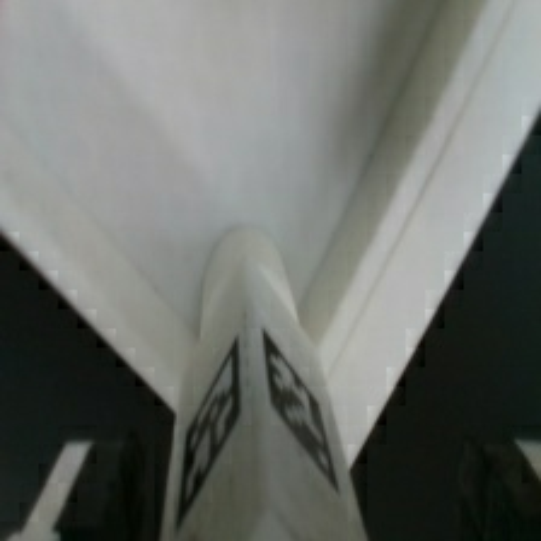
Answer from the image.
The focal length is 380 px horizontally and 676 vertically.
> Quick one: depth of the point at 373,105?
About 14.4 cm from the camera.
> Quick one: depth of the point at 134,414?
About 15.7 cm from the camera.
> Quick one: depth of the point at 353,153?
About 14.6 cm from the camera.
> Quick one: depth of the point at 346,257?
About 13.8 cm from the camera.
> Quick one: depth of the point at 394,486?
About 17.9 cm from the camera.
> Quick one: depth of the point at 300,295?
About 15.4 cm from the camera.
